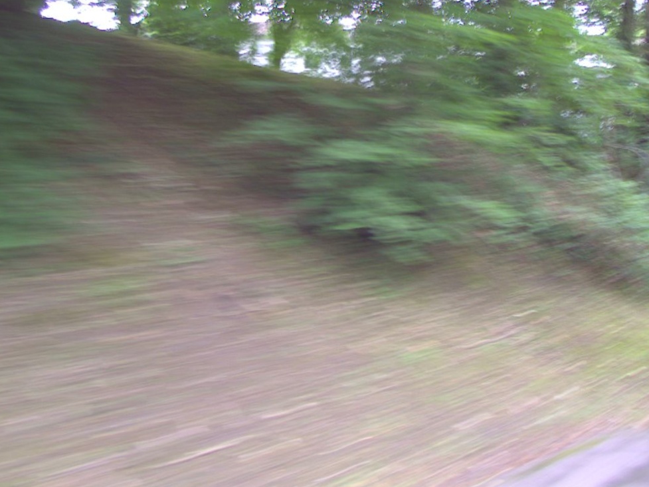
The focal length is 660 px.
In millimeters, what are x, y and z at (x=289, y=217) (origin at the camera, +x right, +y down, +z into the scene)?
(-346, -250, 6518)

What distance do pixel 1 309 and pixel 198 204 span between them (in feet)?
8.14

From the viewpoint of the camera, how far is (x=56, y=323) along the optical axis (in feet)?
13.6

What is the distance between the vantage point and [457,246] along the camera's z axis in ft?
26.1

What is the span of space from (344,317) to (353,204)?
4.31ft

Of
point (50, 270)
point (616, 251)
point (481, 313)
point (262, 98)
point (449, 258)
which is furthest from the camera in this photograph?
point (616, 251)

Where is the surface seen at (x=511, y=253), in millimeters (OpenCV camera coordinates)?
(2389, 121, 8564)

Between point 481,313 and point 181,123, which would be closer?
point 481,313

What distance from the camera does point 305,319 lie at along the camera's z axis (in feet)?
17.5

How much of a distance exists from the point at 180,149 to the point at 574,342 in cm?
459

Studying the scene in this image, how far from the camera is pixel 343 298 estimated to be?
5.94m

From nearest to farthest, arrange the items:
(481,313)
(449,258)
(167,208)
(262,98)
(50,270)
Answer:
1. (50,270)
2. (167,208)
3. (481,313)
4. (449,258)
5. (262,98)

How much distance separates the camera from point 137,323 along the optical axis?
449 cm

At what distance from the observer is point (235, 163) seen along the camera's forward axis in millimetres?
7174

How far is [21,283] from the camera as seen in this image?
4222 millimetres

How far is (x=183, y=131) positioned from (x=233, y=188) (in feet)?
3.95

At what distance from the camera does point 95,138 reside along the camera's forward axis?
6.39 metres

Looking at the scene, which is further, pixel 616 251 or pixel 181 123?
pixel 616 251

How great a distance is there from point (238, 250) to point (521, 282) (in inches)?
155

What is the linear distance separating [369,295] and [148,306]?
221cm

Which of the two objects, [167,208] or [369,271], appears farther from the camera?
[369,271]

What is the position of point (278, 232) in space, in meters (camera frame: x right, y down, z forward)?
(-0.43, -0.10, 6.12)

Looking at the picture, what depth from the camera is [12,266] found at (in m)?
4.29
